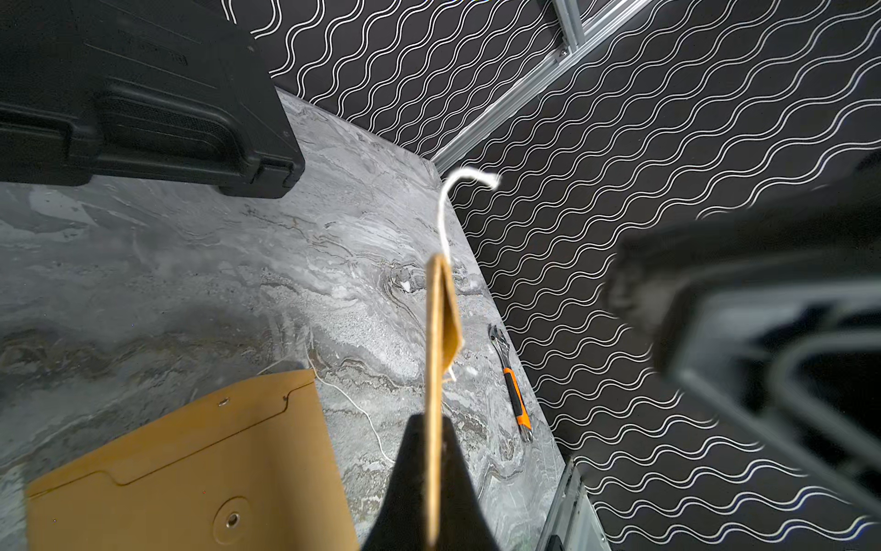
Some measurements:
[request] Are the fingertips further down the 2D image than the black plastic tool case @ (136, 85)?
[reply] yes
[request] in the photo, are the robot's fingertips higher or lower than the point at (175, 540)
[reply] higher
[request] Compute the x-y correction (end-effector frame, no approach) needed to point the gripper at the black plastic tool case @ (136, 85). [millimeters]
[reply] 213 left, 94 up
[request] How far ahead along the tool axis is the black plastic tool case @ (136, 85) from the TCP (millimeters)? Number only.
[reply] 187
